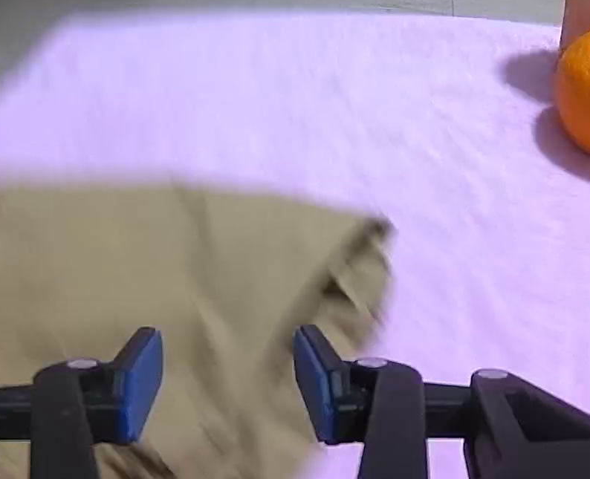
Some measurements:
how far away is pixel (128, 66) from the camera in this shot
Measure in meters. 0.59 meters.
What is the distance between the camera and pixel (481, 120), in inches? 18 inches.
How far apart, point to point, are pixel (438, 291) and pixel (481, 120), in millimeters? 187 millimeters.
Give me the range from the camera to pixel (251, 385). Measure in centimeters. 29 centimeters.
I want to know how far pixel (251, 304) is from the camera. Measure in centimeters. 30 centimeters.
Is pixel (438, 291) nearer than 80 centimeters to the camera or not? Yes.
